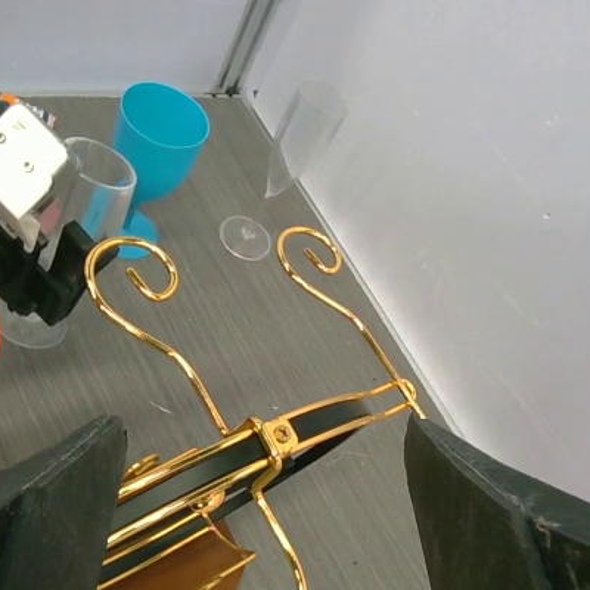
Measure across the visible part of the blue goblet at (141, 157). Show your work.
Physical span ~ 7.0 cm
Edges: (114, 144), (184, 178)
Span in pixels = sqrt((184 - 114)**2 + (178 - 144)**2) = 78 px
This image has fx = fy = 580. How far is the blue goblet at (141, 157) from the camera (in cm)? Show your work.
Distance from the camera = focal length * physical span / span in pixels = 580 * 7.0 / 78 = 52.1 cm
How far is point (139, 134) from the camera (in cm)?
49.3
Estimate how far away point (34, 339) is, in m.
0.536
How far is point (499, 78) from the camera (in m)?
0.580
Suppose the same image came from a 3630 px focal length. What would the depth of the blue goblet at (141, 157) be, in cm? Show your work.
Distance from the camera = focal length * physical span / span in pixels = 3630 * 7.0 / 78 = 325.8 cm
